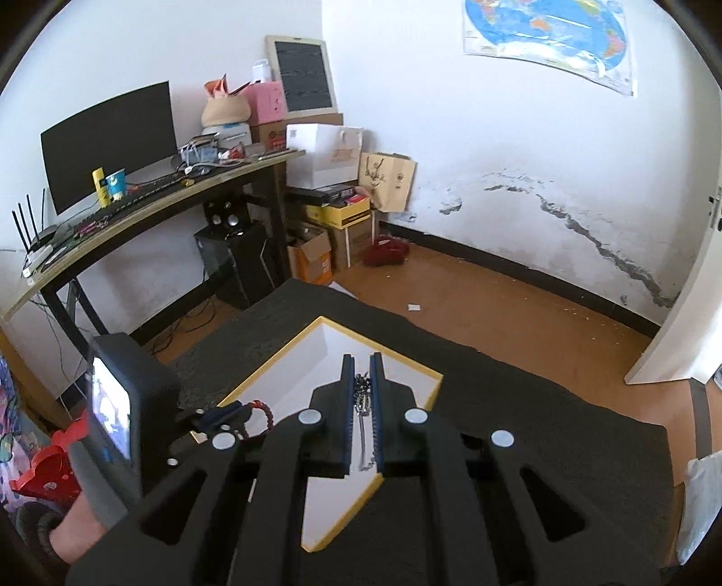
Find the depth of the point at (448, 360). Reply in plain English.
Maybe 1.8 ft.
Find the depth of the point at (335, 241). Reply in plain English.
4.8 ft, roughly.
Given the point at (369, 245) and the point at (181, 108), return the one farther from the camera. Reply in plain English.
The point at (369, 245) is the farther one.
